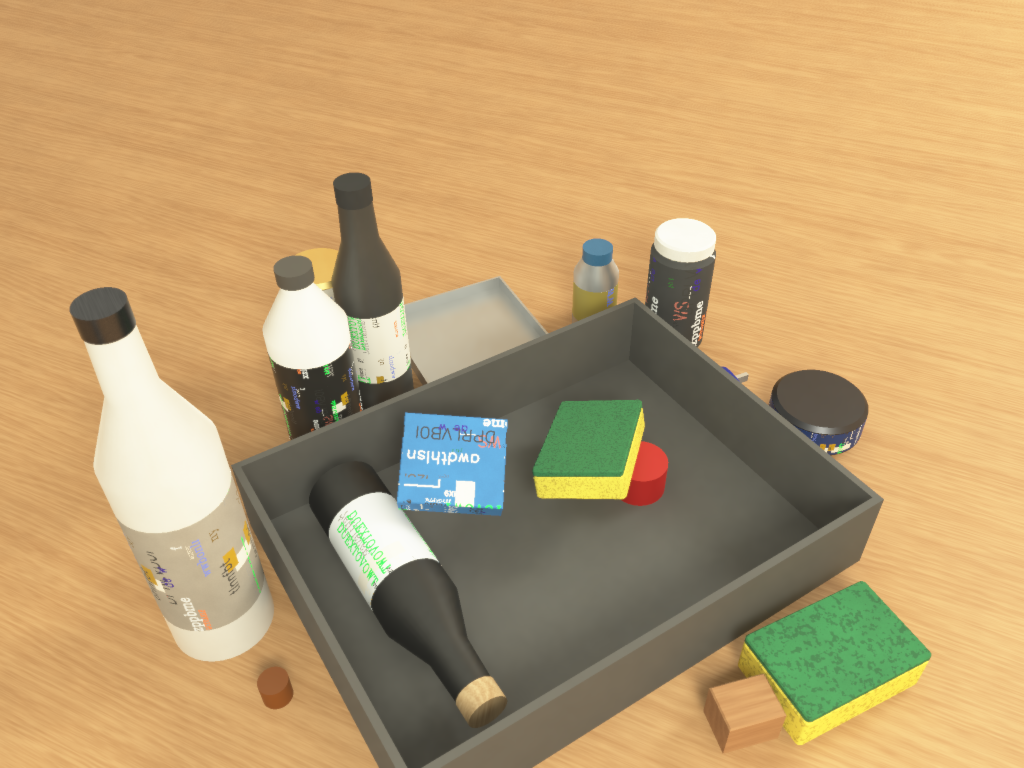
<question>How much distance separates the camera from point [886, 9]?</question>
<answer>Point [886, 9] sits about 160.6 centimetres away.</answer>
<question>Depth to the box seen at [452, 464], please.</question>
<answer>Maybe 69.1 centimetres.</answer>
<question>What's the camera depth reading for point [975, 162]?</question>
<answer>The camera is 119.9 centimetres from point [975, 162].</answer>
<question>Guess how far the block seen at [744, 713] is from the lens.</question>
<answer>Roughly 59.7 centimetres.</answer>
